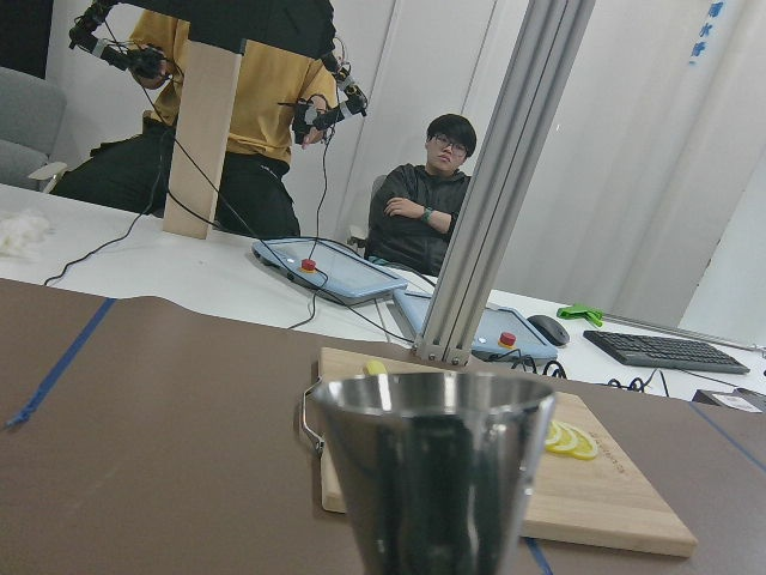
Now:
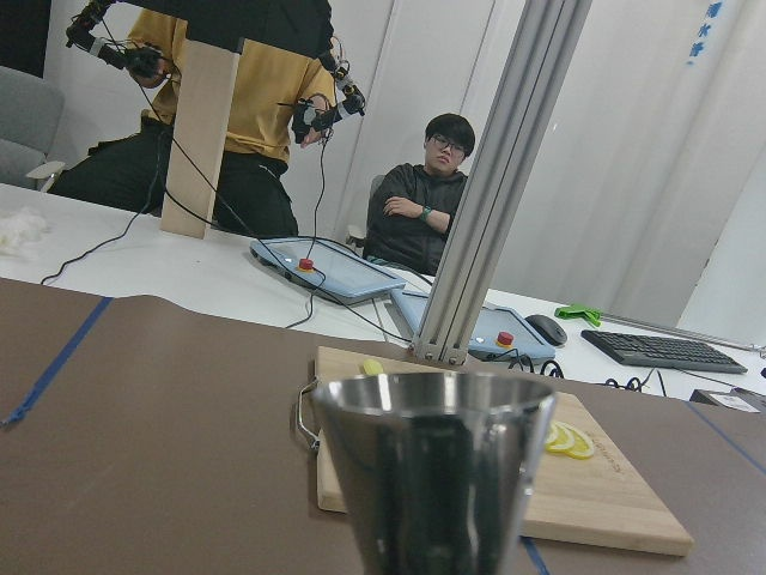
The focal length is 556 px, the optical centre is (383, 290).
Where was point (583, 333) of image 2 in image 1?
[585, 333]
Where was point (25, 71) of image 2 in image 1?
[27, 72]
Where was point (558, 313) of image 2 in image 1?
[560, 313]
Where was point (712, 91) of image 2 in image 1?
[714, 91]
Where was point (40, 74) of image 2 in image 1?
[41, 75]
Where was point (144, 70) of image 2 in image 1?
[146, 71]
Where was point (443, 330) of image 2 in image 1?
[446, 330]
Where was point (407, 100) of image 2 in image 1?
[408, 100]
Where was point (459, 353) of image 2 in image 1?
[462, 354]
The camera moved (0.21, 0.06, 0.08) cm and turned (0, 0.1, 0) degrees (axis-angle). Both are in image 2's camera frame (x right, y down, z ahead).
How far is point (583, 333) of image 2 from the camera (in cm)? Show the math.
Match in image 1: (585, 333)
Lens distortion: small
Without the rotation = (585, 333) rotated by (0, -0.1, 0) degrees = (584, 333)
Disparity in x = 584 − 583 = 1 px, too small to triangulate
Depth by eye ≈ 131.2 cm
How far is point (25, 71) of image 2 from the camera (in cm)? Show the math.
Match in image 1: (27, 72)
Lens distortion: small
Without the rotation = (27, 72) rotated by (0, -0.1, 0) degrees = (26, 72)
Disparity in x = 26 − 25 = 1 px, too small to triangulate
Depth by eye ≈ 203.9 cm
